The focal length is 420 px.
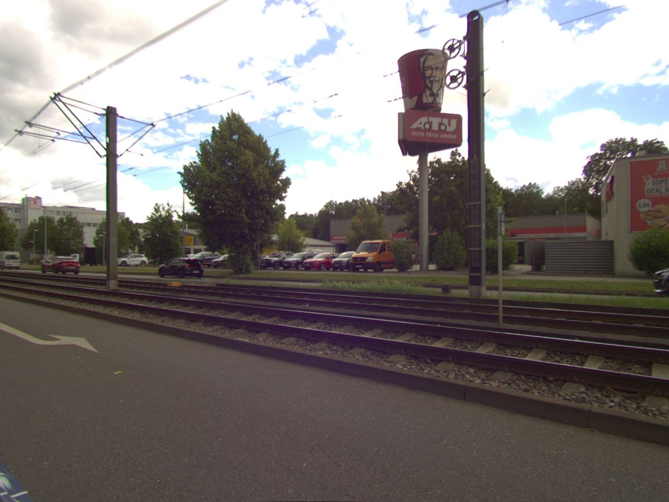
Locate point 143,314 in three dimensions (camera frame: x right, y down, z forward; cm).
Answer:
(-456, 148, 975)

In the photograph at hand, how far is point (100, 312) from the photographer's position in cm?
963

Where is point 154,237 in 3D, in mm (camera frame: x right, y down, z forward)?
(-21367, -1576, 48576)

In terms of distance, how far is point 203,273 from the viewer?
2860cm

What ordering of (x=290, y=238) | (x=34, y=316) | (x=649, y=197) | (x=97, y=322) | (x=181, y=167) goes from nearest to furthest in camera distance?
(x=97, y=322) → (x=34, y=316) → (x=649, y=197) → (x=181, y=167) → (x=290, y=238)

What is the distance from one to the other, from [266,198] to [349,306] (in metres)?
21.0

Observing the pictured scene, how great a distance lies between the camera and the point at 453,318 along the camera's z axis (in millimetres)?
8824

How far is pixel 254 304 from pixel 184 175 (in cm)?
2145

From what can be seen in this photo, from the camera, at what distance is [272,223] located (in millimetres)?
31240

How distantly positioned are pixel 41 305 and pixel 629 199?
29.3 meters

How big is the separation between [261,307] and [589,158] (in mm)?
80819

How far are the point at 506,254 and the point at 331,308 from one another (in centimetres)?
483

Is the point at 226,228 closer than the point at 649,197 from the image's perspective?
No

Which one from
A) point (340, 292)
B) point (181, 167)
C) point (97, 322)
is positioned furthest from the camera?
point (181, 167)

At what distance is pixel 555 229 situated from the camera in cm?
5885

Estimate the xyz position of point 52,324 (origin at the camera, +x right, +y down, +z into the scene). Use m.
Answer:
(-6.37, 1.61, 9.13)

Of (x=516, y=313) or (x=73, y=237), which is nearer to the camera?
(x=516, y=313)

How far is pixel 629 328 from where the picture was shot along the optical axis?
700 cm

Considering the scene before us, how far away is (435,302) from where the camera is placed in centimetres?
1075

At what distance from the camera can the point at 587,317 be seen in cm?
868

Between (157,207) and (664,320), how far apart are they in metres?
50.2

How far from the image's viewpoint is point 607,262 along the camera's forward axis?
1071 inches
